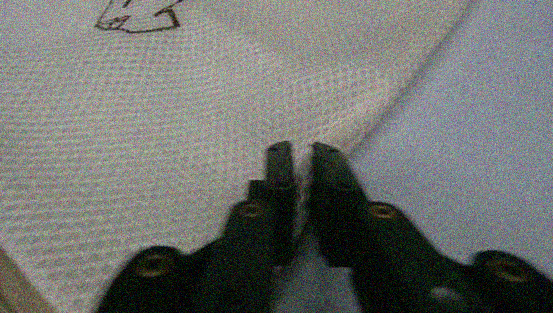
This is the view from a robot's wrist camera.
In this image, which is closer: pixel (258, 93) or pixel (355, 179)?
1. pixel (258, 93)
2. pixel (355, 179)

2

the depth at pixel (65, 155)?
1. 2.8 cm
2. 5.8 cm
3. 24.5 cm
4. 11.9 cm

4

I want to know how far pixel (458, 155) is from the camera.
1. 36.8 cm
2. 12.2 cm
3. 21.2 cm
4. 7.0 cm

2

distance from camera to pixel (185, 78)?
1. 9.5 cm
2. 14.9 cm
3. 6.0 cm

2

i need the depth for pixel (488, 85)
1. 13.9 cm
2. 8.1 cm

1

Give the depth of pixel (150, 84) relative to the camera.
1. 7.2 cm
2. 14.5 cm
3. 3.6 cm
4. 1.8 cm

2

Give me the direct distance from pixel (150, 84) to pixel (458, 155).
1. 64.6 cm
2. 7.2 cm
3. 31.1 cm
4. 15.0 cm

4

